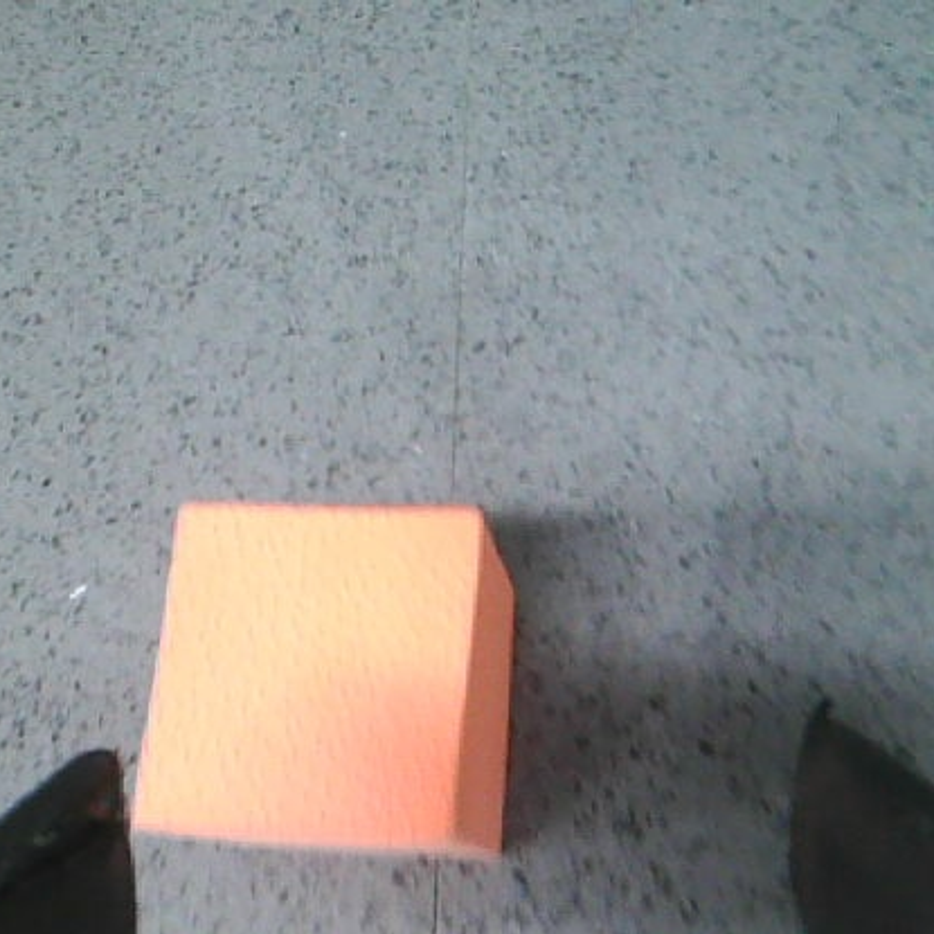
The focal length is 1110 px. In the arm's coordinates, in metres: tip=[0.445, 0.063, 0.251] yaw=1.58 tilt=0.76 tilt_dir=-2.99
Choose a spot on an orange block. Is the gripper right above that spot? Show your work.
Orange block: at (329, 707)
Where the gripper would land: (553, 897)
Gap right in the image ≈ -0.035 m
Gap up in the image ≈ 0.029 m
Image right, in the arm's axes = (cos(yaw), sin(yaw)) = (cos(1.58), sin(1.58)) = (-0.009, 1.000)
Image up, in the arm's axes = (-sin(yaw), cos(yaw)) = (-1.000, -0.009)
Move = gap right × image right + gap up × image up = -0.035 × (-0.009, 1.000) + 0.029 × (-1.000, -0.009) = (-0.029, -0.035) m
Goal = tip + move = (0.445, 0.063) + (-0.029, -0.035) = (0.416, 0.028) m
Length of the move = √((-0.029)² + (-0.035)²) = 0.045 m
Lined up (within 0.02 m)? 0.045 ≥ 0.02, so no
